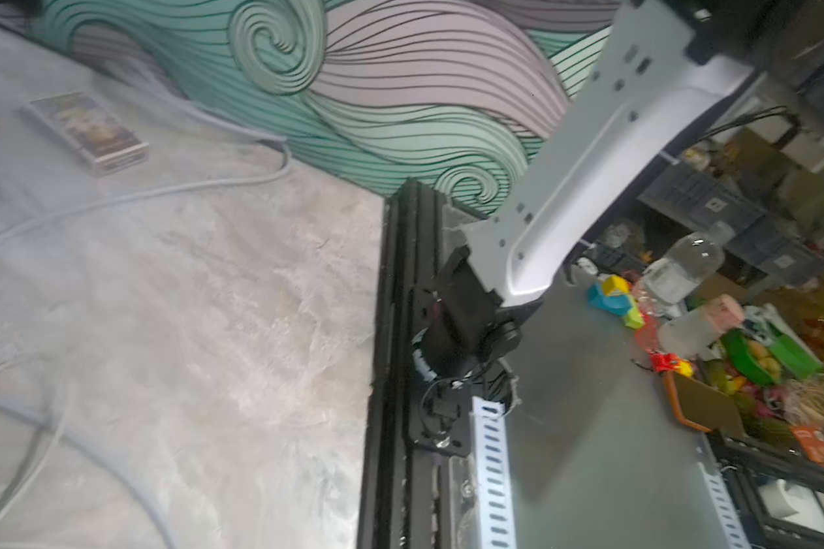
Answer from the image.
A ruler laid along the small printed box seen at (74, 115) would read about 9.6 cm.
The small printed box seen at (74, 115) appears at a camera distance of 43.3 cm.
